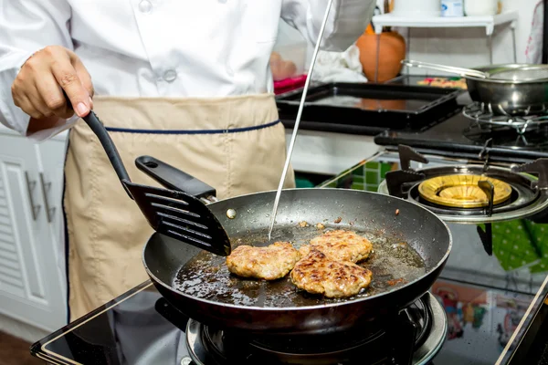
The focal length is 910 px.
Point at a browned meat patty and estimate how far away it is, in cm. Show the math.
Location: (330, 276)
Edge pixels: (291, 271), (370, 282)
Size in pixels = √((370 − 291)² + (282 − 271)²) = 80 px
True size ≈ 7.4 cm
Depth = focal length × true size ÷ size in pixels = 910 × 7.4 ÷ 80 = 84.2 cm
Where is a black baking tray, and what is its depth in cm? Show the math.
Location: (371, 104)
Edge pixels: (278, 104), (457, 106)
Size in pixels = √((457 − 278)² + (106 − 104)²) = 179 px
True size ≈ 33.8 cm
Depth = focal length × true size ÷ size in pixels = 910 × 33.8 ÷ 179 = 171.8 cm
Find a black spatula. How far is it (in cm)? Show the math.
Location: (169, 204)
Edge pixels: (83, 119), (229, 254)
Size in pixels = √((229 − 83)² + (254 − 119)²) = 199 px
True size ≈ 18.4 cm
Depth = focal length × true size ÷ size in pixels = 910 × 18.4 ÷ 199 = 84.1 cm
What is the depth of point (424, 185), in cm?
119.2
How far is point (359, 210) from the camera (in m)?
1.018
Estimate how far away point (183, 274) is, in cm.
91.3
